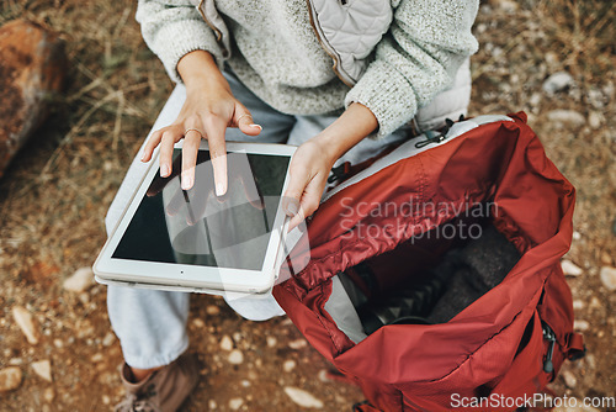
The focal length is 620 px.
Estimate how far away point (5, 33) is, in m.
1.041
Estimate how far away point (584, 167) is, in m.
1.030
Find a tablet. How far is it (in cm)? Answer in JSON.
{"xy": [202, 225], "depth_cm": 62.3}
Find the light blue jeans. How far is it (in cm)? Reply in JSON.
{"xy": [169, 310], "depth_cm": 81.3}
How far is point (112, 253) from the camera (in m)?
0.595
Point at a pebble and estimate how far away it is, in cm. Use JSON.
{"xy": [26, 323], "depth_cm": 95.3}
